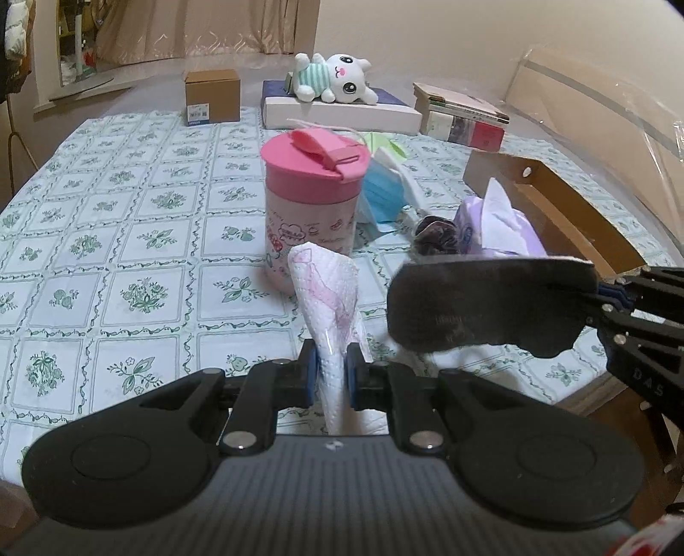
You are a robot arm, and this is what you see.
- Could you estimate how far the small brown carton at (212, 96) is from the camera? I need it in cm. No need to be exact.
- About 57 cm
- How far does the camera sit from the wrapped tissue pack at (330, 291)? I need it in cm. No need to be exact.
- About 16 cm
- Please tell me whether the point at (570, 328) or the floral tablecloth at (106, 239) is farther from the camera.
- The floral tablecloth at (106, 239)
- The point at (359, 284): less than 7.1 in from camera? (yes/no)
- No
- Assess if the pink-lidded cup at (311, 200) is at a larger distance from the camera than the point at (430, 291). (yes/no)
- Yes
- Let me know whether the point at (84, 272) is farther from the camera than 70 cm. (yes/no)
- No
